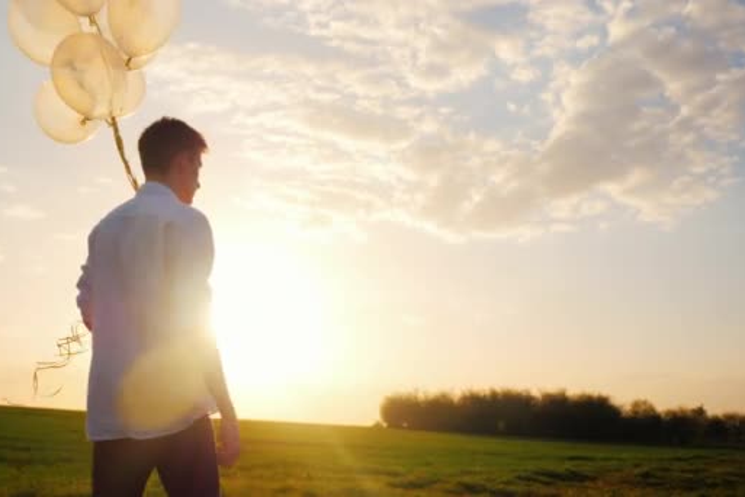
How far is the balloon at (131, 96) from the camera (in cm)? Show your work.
Opposite edges: (139, 70), (121, 117)
Actual size ≈ 36.8 cm
Size in pixels = √((139 - 121)² + (117 - 70)²) = 50 px
Focal length ≈ 770 px
Depth = focal length × actual size / size in pixels = 770 × 36.8 / 50 = 566.7 cm
